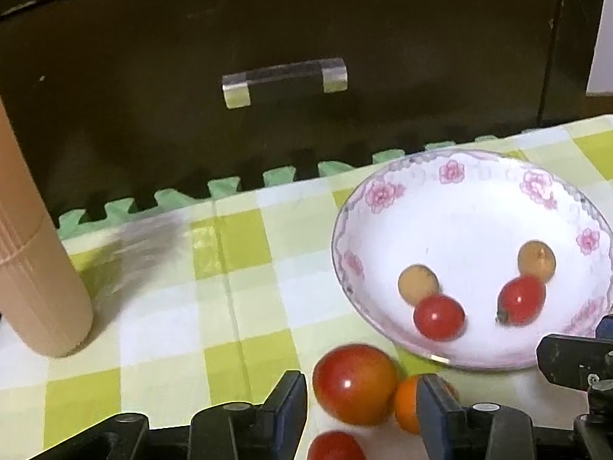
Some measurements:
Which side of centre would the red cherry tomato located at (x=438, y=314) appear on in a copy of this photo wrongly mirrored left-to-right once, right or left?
left
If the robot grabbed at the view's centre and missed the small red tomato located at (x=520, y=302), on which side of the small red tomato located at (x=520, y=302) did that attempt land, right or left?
left
